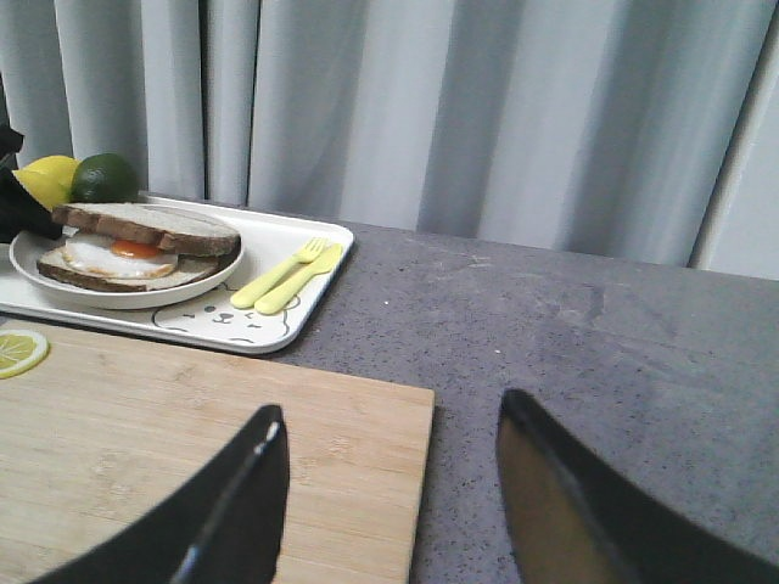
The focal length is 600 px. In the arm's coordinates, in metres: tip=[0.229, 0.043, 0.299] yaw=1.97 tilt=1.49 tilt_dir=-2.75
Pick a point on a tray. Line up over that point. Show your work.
Tray: pixel (203, 321)
Spot straight below the gripper: below the picture
Error right in the picture ≈ -0.149 m
Error up in the picture ≈ 0.349 m
Picture right, in the arm's axes = (cos(yaw), sin(yaw)) = (cos(1.97), sin(1.97)) = (-0.389, 0.921)
Picture up, in the arm's axes = (-sin(yaw), cos(yaw)) = (-0.921, -0.389)
Move = error right × picture right + error up × picture up = -0.149 × (-0.389, 0.921) + 0.349 × (-0.921, -0.389) = (-0.263, -0.273) m
New position = tip + move = (0.229, 0.043) + (-0.263, -0.273) = (-0.034, -0.230) m
Length of the move = √((-0.263)² + (-0.273)²) = 0.379 m
Lined up already (within 0.02 m)? 0.379 ≥ 0.02, so no
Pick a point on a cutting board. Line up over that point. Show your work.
Cutting board: pixel (117, 419)
Spot straight below the gripper: below the picture
Error right in the picture ≈ -0.161 m
Error up in the picture ≈ 0.207 m
Picture right, in the arm's axes = (cos(yaw), sin(yaw)) = (cos(1.97), sin(1.97)) = (-0.389, 0.921)
Picture up, in the arm's axes = (-sin(yaw), cos(yaw)) = (-0.921, -0.389)
Move = error right × picture right + error up × picture up = -0.161 × (-0.389, 0.921) + 0.207 × (-0.921, -0.389) = (-0.128, -0.229) m
New position = tip + move = (0.229, 0.043) + (-0.128, -0.229) = (0.101, -0.186) m
Length of the move = √((-0.128)² + (-0.229)²) = 0.262 m
Lined up already (within 0.02 m)? 0.262 ≥ 0.02, so no
